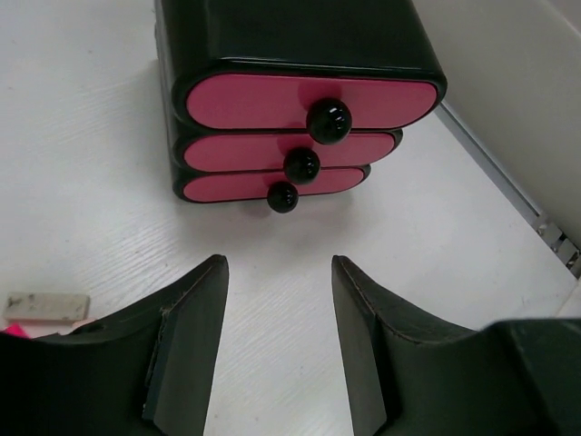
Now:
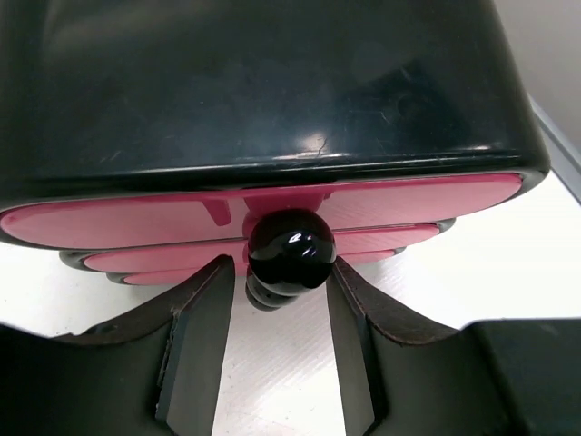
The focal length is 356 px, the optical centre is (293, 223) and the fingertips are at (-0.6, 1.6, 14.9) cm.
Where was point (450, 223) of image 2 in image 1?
[399, 137]
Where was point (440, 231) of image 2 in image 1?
[394, 145]
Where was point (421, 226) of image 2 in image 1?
[385, 135]
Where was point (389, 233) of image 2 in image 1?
[366, 139]
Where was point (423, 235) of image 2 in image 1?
[384, 149]
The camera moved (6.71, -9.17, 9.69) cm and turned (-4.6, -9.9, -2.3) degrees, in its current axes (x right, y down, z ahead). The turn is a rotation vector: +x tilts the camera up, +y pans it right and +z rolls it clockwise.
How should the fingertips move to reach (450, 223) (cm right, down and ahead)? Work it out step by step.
Match in image 1: (399, 137)
Lens distortion: small
Corrected for the turn = (399, 137) rotated by (4.6, 9.9, 2.3) degrees = (478, 105)
Shift in y = 105 - 223 = -118 px
Pixels from centre = 105 - 223 = -118 px
Depth = (focal length * move down - pixels from centre * move ahead) / shift = (356 * (-9.17) - (-118) * 9.69) / (-118) = (-3264.52 - (-1143.42)) / (-118) = -2121.1 / (-118) = 18.0 cm
Right of the camera = (x - centre x) * depth / focal length = (450 - 293) * 18.0 / 356 = 7.9 cm
Down from the camera = (y - centre y) * depth / focal length = (223 - 223) * 18.0 / 356 = 0.0 cm
From the fingertips = (right, down, depth) - fingertips = (7.9, 0.0, 18.0) - (-0.6, 1.6, 14.9) = (8.5, -1.6, 3.1) cm
Would the fingertips close on that exact spot? no
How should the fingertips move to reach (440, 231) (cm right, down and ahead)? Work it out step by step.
Match in image 1: (394, 145)
Lens distortion: small
Corrected for the turn = (394, 145) rotated by (4.6, 9.9, 2.3) degrees = (472, 114)
Shift in y = 114 - 231 = -117 px
Pixels from centre = 114 - 223 = -109 px
Depth = (focal length * move down - pixels from centre * move ahead) / shift = (356 * (-9.17) - (-109) * 9.69) / (-117) = (-3264.52 - (-1056.21)) / (-117) = -2208.31 / (-117) = 18.9 cm
Right of the camera = (x - centre x) * depth / focal length = (440 - 293) * 18.9 / 356 = 7.8 cm
Down from the camera = (y - centre y) * depth / focal length = (231 - 223) * 18.9 / 356 = 0.4 cm
From the fingertips = (right, down, depth) - fingertips = (7.8, 0.4, 18.9) - (-0.6, 1.6, 14.9) = (8.4, -1.2, 4.0) cm
Would the fingertips close on that exact spot? no
